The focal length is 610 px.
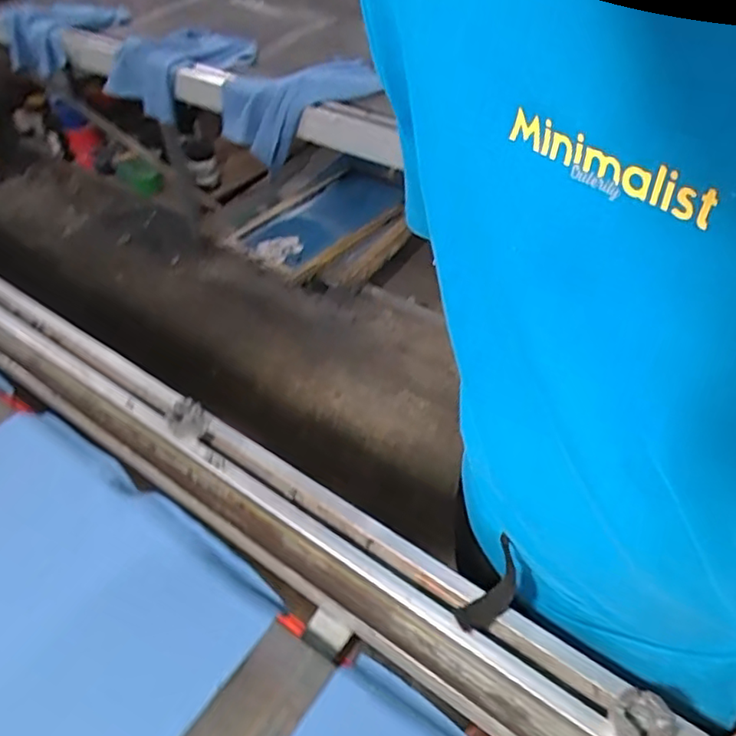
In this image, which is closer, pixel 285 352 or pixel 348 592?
pixel 348 592

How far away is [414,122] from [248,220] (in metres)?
2.057

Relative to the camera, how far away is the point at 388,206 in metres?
2.240

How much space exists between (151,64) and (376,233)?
2.878 ft

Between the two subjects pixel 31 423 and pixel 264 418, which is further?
pixel 264 418

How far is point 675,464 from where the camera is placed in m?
0.278

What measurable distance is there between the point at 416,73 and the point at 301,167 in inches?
90.65

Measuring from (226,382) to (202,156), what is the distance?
1154 mm

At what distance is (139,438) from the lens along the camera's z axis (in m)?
0.708

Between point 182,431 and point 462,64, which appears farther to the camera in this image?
point 182,431

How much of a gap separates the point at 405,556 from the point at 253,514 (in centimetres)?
17.5

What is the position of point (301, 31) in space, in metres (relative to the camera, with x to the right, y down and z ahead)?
(-0.190, -0.968, 1.749)

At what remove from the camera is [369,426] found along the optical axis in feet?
5.812

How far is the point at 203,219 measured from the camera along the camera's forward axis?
7.584ft

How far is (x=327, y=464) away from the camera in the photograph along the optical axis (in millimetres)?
1698

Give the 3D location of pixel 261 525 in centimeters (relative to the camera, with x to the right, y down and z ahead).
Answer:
(-11.0, 16.2, 62.8)

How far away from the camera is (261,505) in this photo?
2.012ft

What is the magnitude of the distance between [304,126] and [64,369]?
2.585ft

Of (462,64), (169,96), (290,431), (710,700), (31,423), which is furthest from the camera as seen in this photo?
(290,431)

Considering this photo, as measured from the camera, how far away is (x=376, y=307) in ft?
6.946

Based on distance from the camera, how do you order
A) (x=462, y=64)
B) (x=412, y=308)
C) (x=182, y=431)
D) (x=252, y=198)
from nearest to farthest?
(x=462, y=64) < (x=182, y=431) < (x=412, y=308) < (x=252, y=198)

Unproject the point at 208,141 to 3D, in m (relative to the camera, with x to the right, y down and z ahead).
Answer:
(-0.681, -0.969, 2.605)

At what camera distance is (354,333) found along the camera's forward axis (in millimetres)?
2074
